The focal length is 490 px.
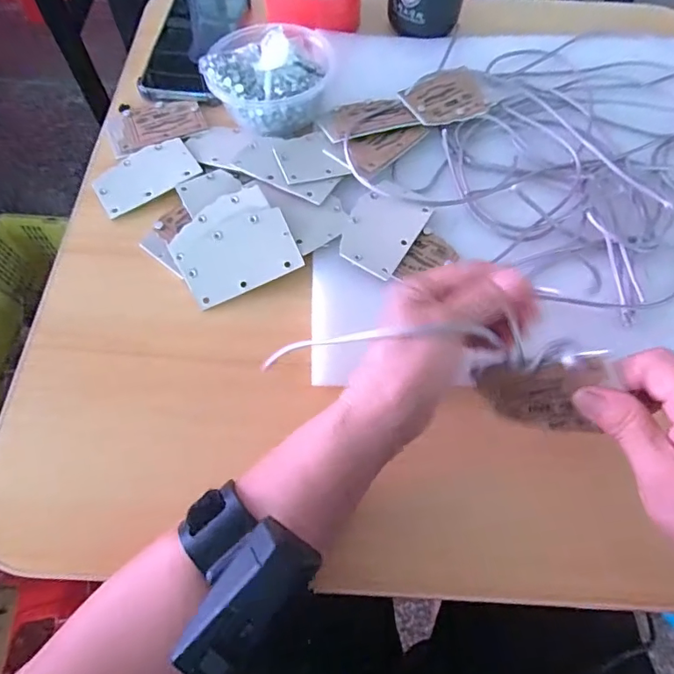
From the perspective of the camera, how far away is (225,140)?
1.427 ft

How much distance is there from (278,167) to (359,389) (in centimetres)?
22.3

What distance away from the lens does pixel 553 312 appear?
36.4 cm

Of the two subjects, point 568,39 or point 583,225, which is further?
point 568,39

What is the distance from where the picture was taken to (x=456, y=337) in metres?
0.27

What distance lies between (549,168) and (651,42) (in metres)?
0.22

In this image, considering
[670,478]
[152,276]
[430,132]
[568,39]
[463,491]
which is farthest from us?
[568,39]

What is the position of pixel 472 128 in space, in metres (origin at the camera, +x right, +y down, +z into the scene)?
(0.118, -0.182, 0.431)

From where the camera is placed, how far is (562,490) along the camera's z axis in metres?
0.30

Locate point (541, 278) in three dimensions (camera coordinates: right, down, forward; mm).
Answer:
(156, -45, 377)

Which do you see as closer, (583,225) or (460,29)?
(583,225)

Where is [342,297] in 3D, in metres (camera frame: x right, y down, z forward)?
(0.004, -0.029, 0.364)

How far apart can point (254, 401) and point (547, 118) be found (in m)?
0.35

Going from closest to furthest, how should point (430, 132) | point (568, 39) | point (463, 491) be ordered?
point (463, 491), point (430, 132), point (568, 39)

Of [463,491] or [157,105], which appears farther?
[157,105]

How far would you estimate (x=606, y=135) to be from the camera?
0.43m

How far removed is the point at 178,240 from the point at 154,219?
0.128 feet

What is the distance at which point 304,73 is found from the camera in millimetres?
414

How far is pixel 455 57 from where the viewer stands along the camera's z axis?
0.48 m

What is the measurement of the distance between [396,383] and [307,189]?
20.5 centimetres

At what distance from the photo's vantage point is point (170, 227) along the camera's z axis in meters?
0.40

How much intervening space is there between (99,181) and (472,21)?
15.64 inches

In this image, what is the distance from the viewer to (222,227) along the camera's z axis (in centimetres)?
37.7
